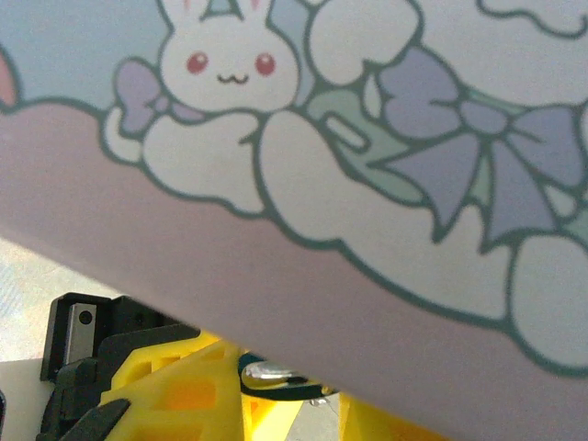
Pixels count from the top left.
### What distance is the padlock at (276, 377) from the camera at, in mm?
68 mm

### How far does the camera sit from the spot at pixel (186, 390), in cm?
6.6 cm

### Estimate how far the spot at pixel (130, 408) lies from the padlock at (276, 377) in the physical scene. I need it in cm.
2.6 cm

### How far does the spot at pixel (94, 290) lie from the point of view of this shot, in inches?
13.9 in

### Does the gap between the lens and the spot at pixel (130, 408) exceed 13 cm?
no

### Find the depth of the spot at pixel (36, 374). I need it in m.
0.141 m

